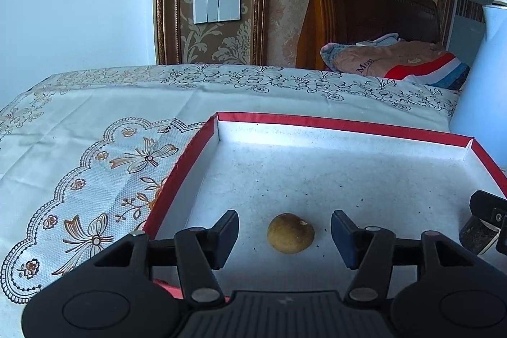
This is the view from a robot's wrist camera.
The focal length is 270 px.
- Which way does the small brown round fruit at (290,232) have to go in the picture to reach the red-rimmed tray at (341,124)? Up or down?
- up
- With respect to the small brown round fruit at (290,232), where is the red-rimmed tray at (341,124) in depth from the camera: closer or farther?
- farther
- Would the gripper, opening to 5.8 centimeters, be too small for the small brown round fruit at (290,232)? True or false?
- false
